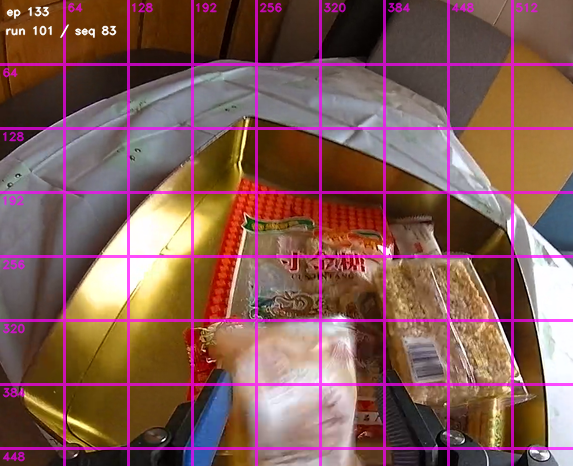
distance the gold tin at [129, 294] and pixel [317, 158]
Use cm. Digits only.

18.9

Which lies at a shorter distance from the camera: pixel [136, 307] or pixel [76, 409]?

pixel [76, 409]

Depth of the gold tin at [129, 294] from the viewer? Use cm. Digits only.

17.3

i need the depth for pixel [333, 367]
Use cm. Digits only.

11.8

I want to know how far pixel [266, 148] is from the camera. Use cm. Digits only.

27.8

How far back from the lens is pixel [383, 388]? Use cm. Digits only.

9.4

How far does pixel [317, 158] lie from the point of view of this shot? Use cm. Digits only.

27.2

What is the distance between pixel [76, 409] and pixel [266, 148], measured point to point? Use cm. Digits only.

25.0

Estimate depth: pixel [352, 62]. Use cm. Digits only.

83.0

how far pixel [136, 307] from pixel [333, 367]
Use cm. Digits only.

12.4

